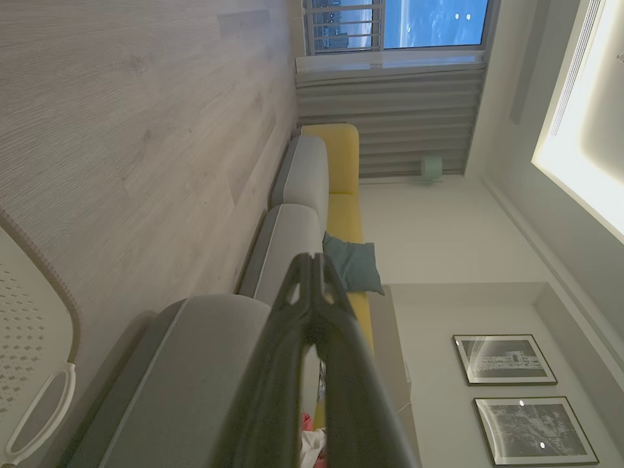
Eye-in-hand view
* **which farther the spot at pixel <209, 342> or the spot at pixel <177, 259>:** spot at pixel <177, 259>
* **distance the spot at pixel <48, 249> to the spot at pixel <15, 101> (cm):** 23.9
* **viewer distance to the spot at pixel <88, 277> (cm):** 61.9
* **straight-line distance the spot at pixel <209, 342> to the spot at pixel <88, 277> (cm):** 26.6
